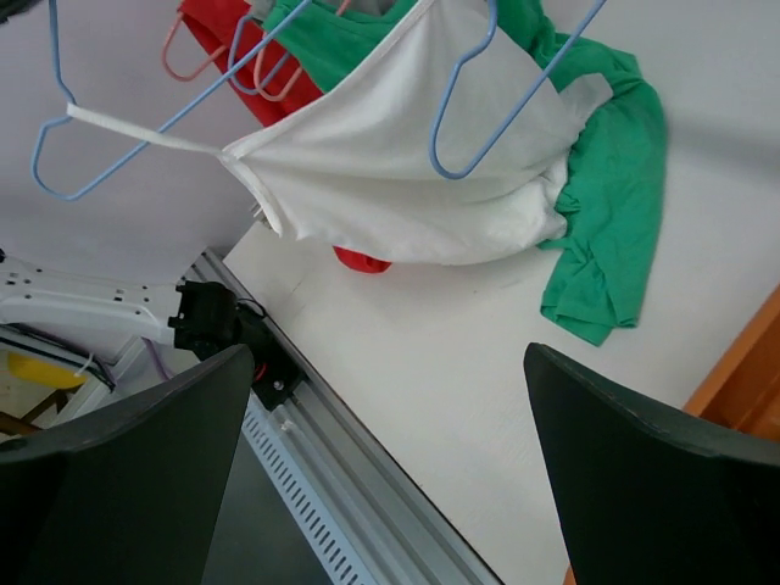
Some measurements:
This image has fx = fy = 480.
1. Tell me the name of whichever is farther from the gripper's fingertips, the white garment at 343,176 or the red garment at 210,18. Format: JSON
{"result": "red garment"}
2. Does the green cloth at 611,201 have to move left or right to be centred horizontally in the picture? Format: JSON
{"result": "left"}
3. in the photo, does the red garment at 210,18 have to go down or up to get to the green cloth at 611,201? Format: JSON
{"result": "down"}
